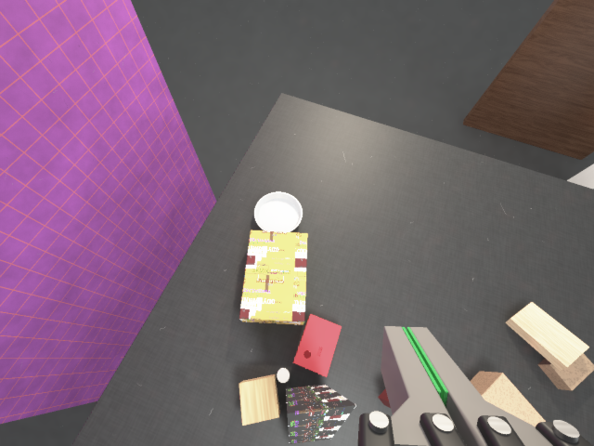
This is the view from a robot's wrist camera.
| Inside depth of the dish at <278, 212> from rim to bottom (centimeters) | 1.1 |
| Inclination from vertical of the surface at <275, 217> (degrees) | 90 |
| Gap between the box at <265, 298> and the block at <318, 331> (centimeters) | 0.4 |
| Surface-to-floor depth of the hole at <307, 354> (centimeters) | 0.8 |
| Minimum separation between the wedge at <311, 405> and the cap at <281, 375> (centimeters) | 0.9 |
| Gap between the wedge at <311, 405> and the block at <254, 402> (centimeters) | 1.0 |
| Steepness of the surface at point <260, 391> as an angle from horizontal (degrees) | 0 |
